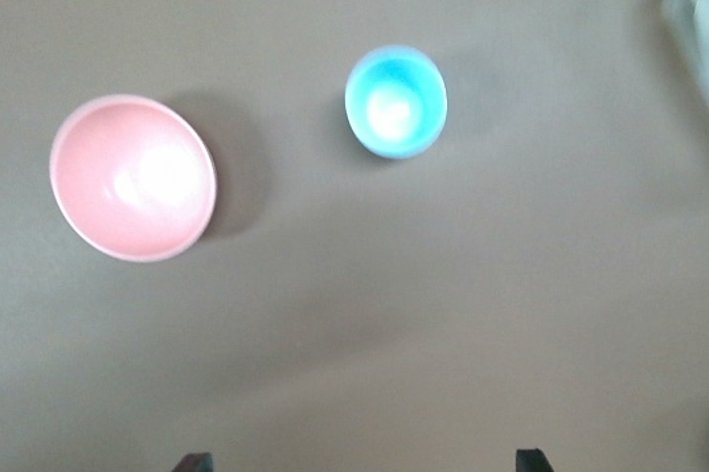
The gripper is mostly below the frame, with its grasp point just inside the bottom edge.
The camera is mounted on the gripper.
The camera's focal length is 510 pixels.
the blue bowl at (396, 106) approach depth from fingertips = 33cm
